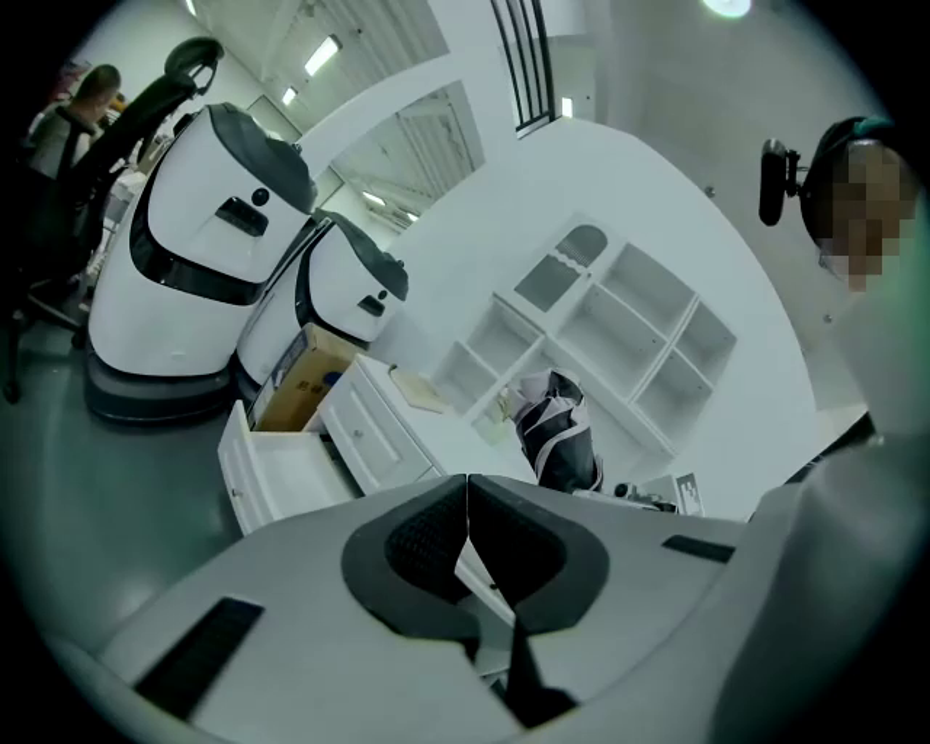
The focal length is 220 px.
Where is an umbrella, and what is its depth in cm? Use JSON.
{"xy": [560, 436], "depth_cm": 19.3}
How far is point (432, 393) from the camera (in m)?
0.835
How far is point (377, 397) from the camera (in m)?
0.595
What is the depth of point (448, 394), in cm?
118.7
